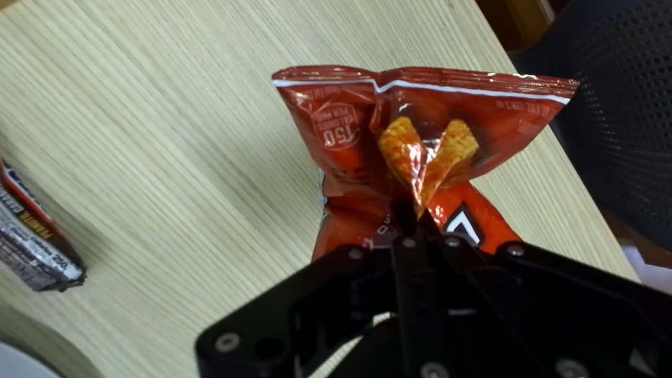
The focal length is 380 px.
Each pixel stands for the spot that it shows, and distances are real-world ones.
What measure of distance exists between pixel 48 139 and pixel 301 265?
0.628 feet

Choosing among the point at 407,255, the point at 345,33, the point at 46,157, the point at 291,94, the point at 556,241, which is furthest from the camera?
the point at 556,241

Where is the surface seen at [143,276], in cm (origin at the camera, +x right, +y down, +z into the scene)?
(-13.6, 6.3, 26.4)

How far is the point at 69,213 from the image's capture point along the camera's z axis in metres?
0.247

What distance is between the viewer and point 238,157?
0.288 m

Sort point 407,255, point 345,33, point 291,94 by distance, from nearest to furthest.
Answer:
point 407,255 < point 291,94 < point 345,33

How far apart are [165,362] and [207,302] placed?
1.90 inches

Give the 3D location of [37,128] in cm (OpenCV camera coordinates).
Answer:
(-18.9, -3.5, 24.0)

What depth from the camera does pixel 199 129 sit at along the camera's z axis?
277mm

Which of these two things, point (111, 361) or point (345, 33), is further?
point (345, 33)

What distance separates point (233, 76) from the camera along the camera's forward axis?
11.25 inches

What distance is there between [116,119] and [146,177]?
4.3 cm

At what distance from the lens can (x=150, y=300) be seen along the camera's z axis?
0.875 ft

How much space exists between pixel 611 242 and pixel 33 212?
0.563 m

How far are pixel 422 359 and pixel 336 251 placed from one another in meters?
0.054

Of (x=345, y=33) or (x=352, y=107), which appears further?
(x=345, y=33)

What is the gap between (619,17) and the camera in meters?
0.572

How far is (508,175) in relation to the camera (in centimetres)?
39.3

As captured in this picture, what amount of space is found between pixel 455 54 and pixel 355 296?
1.021 feet

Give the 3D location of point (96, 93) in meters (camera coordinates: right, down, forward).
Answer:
(-0.160, -0.060, 0.252)

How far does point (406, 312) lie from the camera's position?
0.282 ft

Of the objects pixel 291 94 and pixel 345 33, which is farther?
pixel 345 33

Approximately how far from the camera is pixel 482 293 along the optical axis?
0.093 meters
